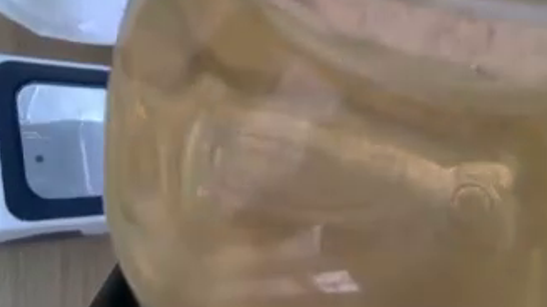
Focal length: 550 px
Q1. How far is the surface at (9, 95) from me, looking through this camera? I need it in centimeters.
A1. 29.5 centimeters

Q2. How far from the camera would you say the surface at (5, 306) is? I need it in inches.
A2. 12.6 inches

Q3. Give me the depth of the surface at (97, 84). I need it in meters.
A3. 0.329 meters

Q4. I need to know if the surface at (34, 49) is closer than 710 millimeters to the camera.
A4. yes

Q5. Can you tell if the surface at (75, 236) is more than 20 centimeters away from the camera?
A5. yes

